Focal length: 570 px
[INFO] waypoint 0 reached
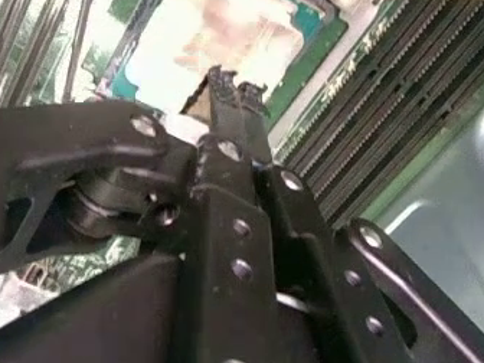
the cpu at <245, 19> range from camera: 0.162 meters.
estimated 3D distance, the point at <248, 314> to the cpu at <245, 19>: 0.107 meters.
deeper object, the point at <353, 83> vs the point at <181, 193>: The point at <353, 83>.
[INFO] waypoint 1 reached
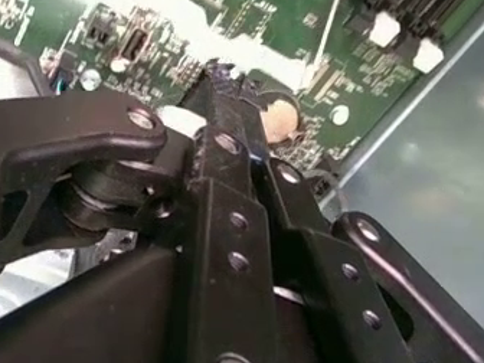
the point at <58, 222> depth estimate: 0.105 meters.
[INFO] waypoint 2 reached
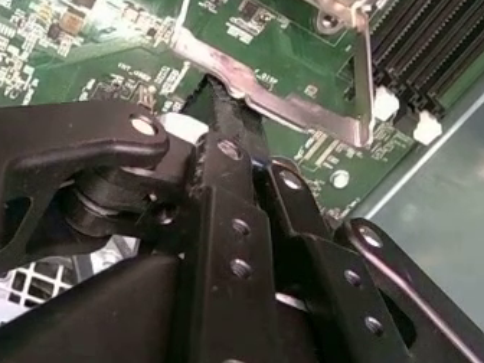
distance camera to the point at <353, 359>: 0.080 meters.
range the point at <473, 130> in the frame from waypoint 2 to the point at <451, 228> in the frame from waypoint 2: 0.037 meters.
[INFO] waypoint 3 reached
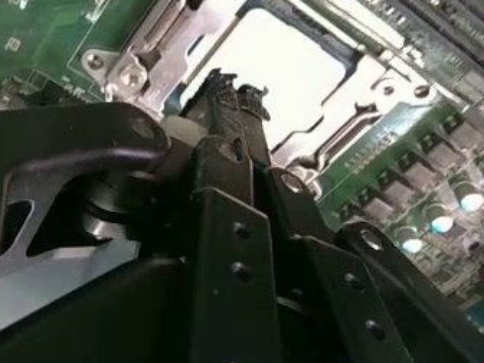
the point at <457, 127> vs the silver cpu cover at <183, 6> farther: The point at <457, 127>.
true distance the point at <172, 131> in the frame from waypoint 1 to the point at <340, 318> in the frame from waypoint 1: 0.061 meters.
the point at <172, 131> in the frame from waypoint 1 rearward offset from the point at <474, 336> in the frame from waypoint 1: 0.021 meters.
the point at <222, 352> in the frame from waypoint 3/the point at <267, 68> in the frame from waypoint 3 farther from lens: The point at <267, 68> in the frame from waypoint 3.
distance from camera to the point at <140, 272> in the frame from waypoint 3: 0.083 meters.
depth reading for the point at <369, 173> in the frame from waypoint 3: 0.217 meters.
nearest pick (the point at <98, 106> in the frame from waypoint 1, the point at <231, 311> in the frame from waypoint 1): The point at <231, 311> in the frame from waypoint 1.
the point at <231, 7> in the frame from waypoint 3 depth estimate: 0.168 meters.
